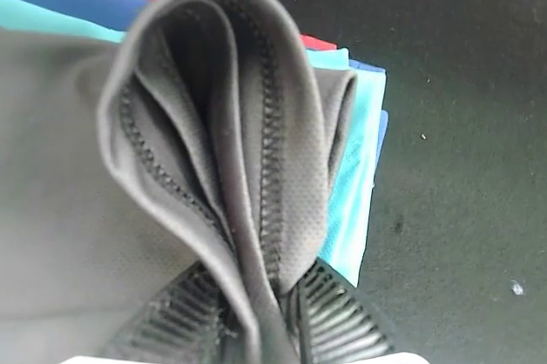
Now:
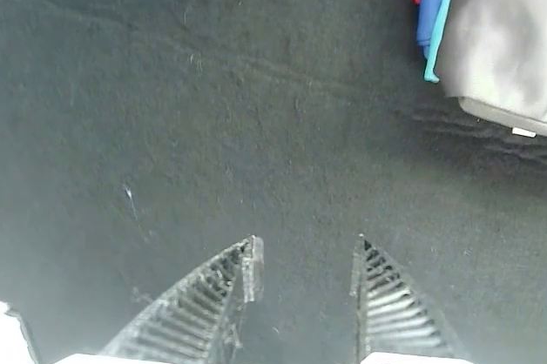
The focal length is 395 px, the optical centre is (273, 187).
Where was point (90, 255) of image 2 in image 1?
out of view
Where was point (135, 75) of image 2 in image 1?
out of view
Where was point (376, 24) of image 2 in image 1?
out of view
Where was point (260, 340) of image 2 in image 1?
out of view
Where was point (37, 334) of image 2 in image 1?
out of view
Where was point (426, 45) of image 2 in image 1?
out of view
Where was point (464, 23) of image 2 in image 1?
out of view
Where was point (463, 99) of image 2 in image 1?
out of view
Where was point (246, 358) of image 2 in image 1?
out of view
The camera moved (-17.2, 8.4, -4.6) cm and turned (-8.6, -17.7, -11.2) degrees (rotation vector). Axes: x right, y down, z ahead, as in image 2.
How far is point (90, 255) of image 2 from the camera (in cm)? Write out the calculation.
Match in image 1: out of view, so can't triangulate
Depth ≈ 28.6 cm
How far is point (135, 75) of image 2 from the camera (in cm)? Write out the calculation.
Match in image 1: out of view, so can't triangulate
Depth ≈ 27.0 cm
